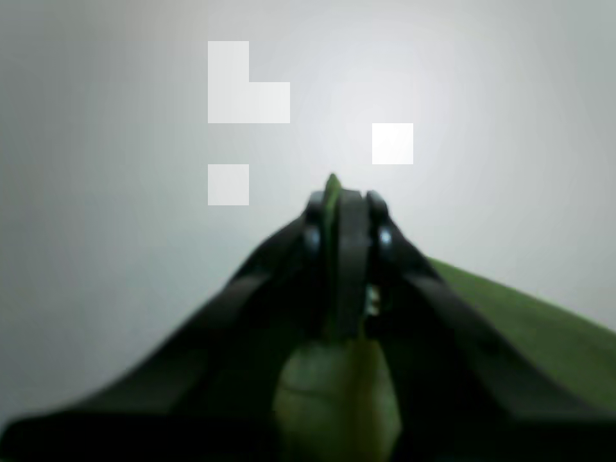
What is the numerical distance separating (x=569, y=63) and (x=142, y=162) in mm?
218

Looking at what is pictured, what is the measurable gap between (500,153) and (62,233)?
0.718 feet

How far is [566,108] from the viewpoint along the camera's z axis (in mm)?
164

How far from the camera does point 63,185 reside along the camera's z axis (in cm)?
18.0

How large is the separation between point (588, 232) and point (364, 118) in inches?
4.94

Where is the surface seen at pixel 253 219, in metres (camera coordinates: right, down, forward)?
(-0.026, -0.006, 0.174)

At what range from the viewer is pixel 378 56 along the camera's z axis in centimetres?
17.1

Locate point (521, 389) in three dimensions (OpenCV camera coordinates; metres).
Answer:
(0.033, 0.024, 0.051)

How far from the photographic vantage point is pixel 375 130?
17.1 centimetres

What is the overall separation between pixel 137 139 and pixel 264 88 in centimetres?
6.7

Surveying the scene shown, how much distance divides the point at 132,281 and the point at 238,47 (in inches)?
4.95

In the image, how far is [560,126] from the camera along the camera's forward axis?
164mm

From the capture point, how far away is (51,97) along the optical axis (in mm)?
181

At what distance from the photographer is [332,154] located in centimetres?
17.2

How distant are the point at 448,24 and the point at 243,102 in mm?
109

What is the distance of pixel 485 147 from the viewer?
16.7cm

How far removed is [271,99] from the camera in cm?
17.4

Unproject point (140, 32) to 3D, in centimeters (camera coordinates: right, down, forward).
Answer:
(-8.2, -9.7, 17.9)
